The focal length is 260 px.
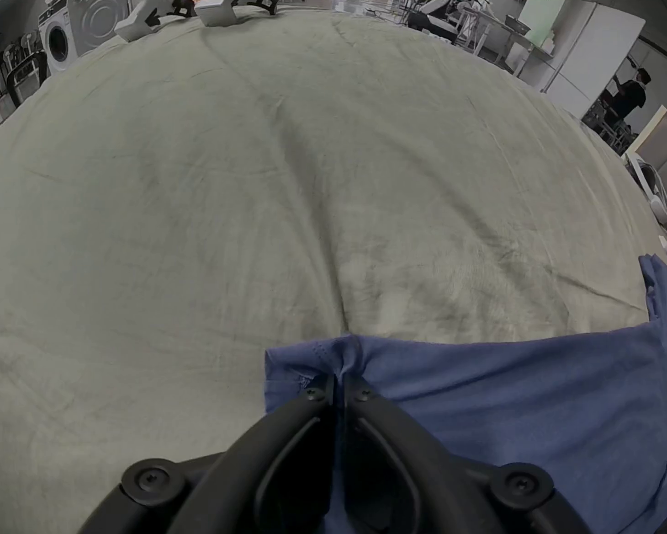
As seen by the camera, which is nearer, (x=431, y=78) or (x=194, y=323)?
(x=194, y=323)

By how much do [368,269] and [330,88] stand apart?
173 mm

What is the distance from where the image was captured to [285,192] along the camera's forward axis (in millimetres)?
125

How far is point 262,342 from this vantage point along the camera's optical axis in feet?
0.30

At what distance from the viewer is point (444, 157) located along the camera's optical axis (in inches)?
6.50

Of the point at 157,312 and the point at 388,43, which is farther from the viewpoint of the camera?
the point at 388,43

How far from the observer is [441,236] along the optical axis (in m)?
0.13

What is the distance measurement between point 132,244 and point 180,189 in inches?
1.49

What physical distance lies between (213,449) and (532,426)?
0.15 m

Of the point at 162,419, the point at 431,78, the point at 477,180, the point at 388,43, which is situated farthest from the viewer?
the point at 388,43

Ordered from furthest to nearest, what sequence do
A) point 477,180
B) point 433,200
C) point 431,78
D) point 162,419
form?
1. point 431,78
2. point 477,180
3. point 433,200
4. point 162,419

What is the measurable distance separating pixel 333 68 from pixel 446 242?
218 millimetres

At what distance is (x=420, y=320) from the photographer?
0.10 m

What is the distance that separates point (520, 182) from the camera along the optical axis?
0.18 metres

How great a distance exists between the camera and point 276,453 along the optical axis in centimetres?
5.9

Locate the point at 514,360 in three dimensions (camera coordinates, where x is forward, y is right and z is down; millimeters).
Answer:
(103, 90, 47)

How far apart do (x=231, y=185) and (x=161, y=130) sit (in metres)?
0.09

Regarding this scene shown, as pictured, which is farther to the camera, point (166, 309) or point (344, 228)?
point (344, 228)

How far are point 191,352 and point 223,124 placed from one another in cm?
14.2

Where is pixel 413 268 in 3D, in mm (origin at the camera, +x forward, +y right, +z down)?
(116, 37, 1)

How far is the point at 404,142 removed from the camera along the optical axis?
164mm

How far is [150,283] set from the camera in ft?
0.31

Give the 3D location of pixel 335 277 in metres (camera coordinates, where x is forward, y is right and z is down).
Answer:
(0.108, 0.001, 0.004)
